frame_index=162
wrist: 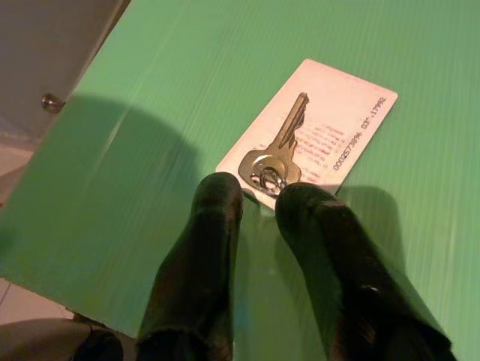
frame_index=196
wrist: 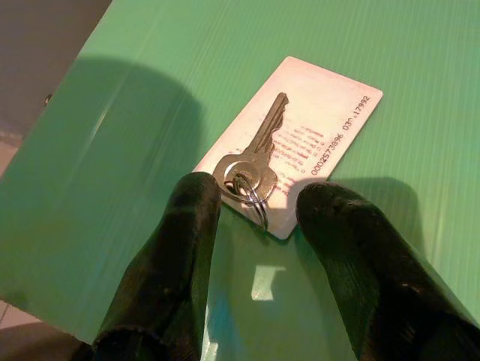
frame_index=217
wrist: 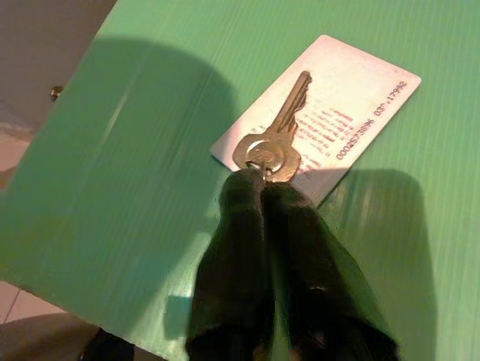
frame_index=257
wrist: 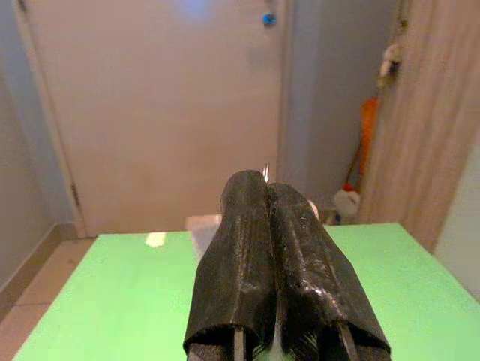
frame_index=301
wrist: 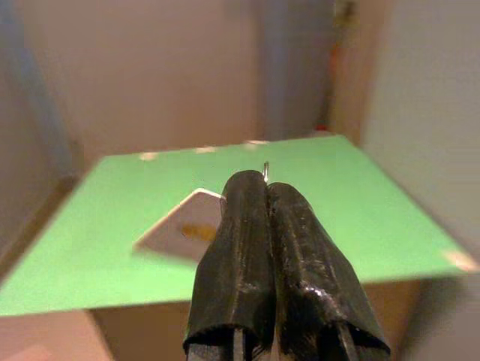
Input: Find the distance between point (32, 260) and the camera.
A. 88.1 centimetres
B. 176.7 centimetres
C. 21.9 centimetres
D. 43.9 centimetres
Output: D
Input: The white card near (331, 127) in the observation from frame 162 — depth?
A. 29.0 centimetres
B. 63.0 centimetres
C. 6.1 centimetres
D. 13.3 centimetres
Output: D
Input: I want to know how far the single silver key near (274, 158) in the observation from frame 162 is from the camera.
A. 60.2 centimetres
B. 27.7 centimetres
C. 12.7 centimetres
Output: C
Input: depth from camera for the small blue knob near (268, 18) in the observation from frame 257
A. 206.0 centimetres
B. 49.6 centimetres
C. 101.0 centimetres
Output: C
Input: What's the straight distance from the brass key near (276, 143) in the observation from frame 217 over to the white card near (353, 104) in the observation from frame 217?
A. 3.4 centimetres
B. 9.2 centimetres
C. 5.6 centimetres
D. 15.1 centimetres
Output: A
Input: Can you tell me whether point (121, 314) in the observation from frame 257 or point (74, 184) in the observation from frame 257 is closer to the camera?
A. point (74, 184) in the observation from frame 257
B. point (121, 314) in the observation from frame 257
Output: B
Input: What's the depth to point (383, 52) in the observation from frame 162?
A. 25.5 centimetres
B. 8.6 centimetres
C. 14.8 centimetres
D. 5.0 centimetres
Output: C
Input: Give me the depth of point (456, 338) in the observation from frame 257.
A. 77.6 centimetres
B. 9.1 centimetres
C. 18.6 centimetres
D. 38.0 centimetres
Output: D
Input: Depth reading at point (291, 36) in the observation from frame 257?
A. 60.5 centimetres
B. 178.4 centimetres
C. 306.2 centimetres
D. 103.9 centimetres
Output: D
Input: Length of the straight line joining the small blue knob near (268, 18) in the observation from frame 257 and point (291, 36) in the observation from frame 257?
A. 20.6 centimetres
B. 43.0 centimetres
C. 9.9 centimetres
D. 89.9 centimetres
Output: C
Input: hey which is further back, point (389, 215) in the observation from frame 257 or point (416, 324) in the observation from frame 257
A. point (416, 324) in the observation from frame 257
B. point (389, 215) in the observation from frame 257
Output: B
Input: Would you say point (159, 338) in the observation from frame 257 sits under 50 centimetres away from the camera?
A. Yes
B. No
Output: A
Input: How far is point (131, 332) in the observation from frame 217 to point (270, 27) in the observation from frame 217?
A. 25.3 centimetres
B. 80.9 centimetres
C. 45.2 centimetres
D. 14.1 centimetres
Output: D
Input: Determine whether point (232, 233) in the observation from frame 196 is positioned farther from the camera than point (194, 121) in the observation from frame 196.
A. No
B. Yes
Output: A
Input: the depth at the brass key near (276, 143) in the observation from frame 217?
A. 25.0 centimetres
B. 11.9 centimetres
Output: B
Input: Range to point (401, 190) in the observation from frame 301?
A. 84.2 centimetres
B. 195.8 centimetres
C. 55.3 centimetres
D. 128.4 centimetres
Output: C
